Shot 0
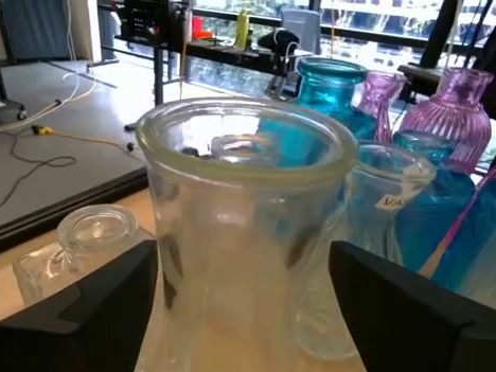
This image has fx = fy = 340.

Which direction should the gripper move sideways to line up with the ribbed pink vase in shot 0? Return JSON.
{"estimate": "right"}

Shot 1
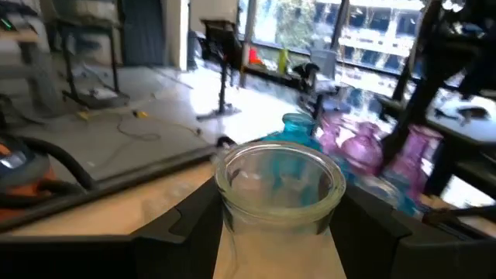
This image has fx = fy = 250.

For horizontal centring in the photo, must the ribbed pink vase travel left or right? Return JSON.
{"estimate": "left"}

